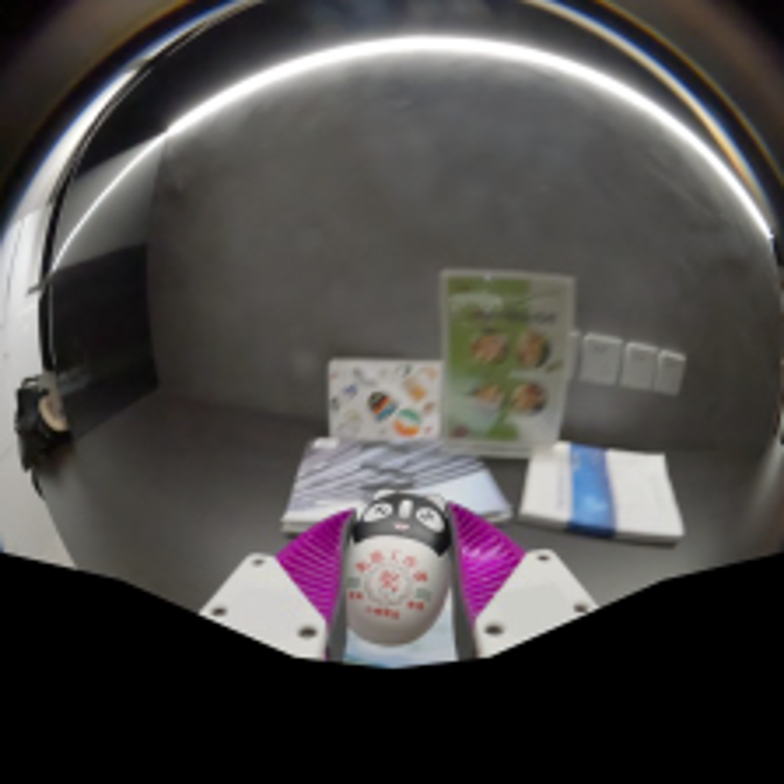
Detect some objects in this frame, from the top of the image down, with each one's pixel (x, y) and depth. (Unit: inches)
white wall socket: [600, 355], 19.2 in
white wall socket: [638, 362], 18.3 in
white patterned card: [369, 400], 22.8 in
white and blue book: [575, 488], 15.7 in

